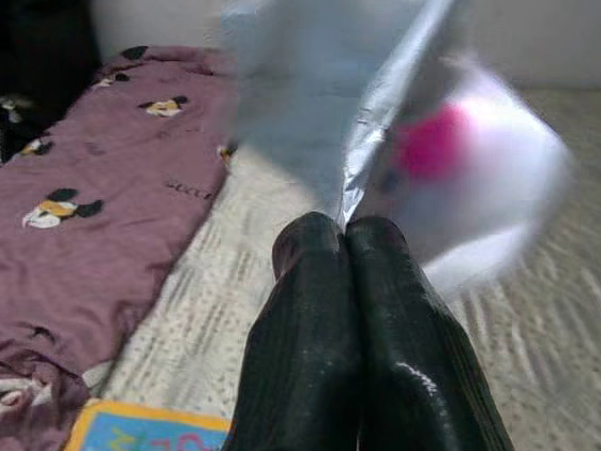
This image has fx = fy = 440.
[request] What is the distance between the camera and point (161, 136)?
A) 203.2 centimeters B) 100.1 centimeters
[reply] B
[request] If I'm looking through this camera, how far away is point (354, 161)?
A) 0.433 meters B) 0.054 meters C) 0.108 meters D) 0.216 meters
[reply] C
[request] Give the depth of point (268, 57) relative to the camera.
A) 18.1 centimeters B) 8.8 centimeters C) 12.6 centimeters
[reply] C
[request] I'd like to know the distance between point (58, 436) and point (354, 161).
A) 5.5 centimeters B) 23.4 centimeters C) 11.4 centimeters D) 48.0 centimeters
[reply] D
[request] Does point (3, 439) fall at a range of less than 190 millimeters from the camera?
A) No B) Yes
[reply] A
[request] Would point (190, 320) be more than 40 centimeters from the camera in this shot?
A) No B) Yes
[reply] B
